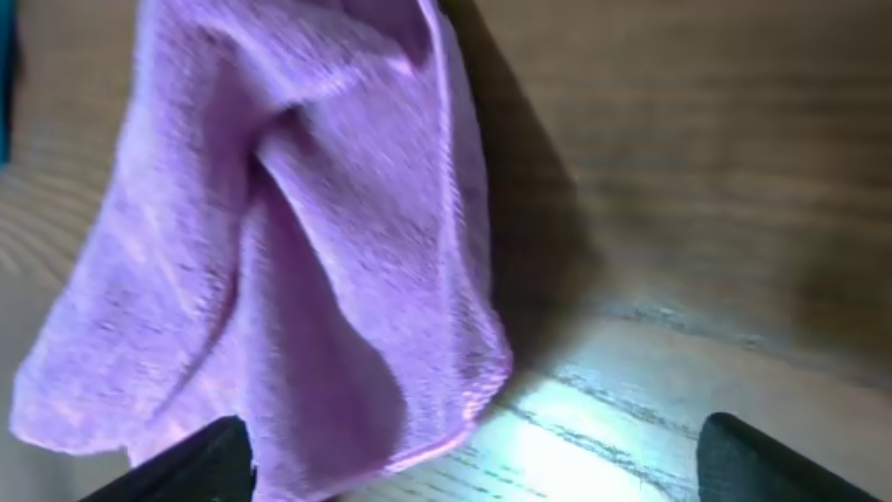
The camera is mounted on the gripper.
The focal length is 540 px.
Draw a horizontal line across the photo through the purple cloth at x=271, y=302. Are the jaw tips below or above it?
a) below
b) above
a
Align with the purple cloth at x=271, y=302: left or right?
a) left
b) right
a
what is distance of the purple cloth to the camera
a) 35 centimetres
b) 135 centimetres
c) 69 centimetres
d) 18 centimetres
d
